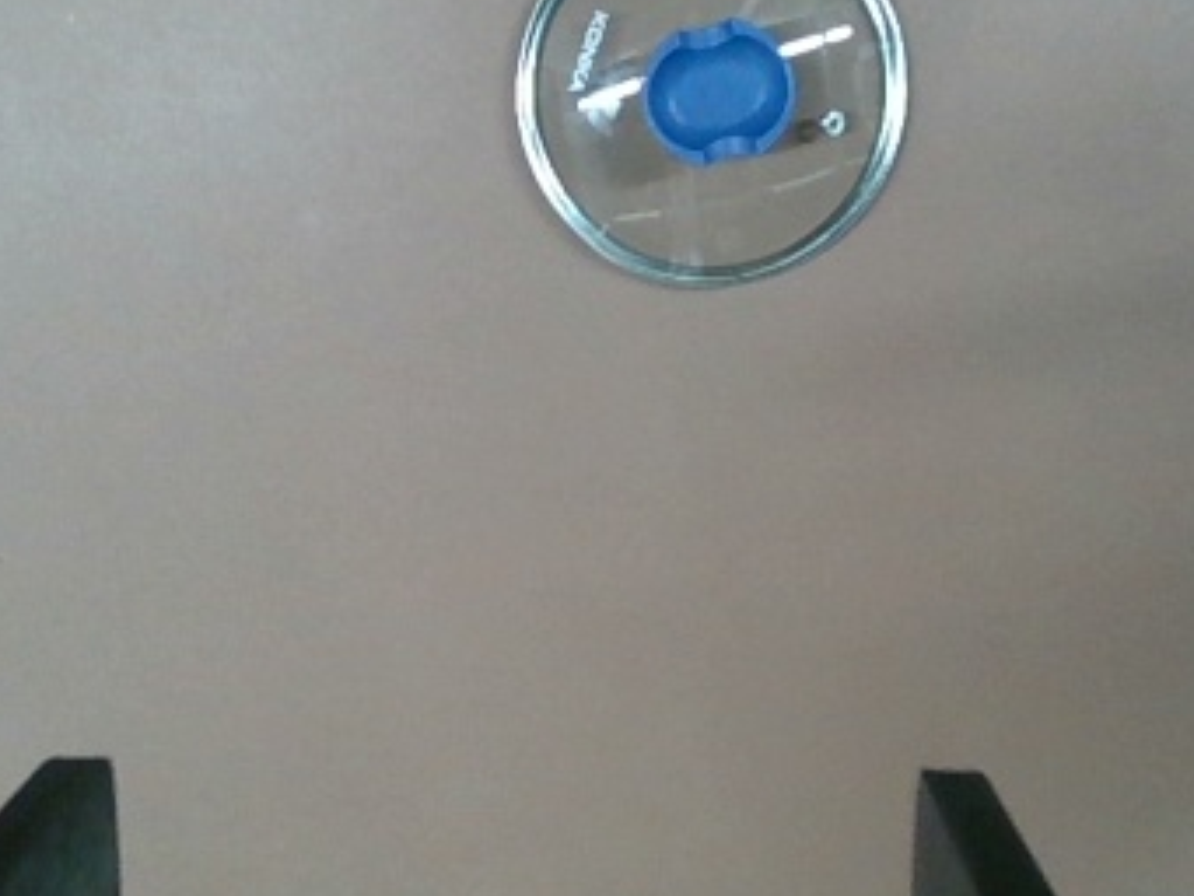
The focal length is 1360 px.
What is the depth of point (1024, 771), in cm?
66.3
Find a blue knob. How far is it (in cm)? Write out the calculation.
Location: (719, 78)
Endpoints: (645, 105), (793, 78)
Span in the image = √((793 - 645)² + (105 - 78)²) = 150 px
Actual span ≈ 6.1 cm
Depth = focal length × actual span / span in the image = 1360 × 6.1 / 150 = 55.3 cm
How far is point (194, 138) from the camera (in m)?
0.611
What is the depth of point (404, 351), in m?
0.627
